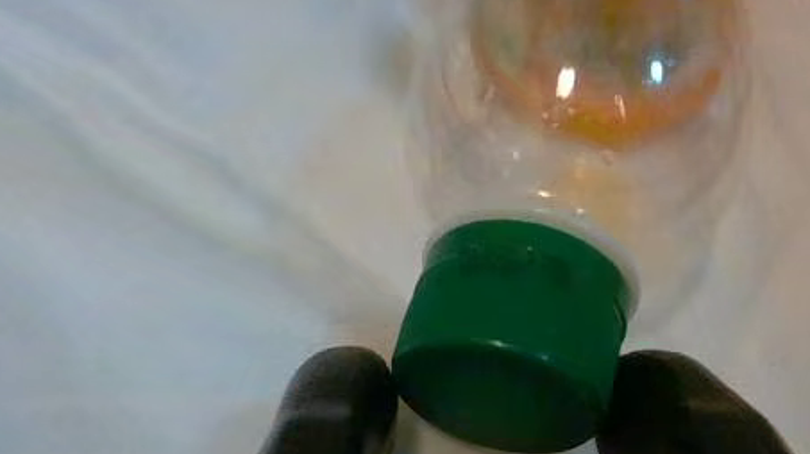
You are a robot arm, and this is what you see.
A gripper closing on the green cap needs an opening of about 2.9 cm.
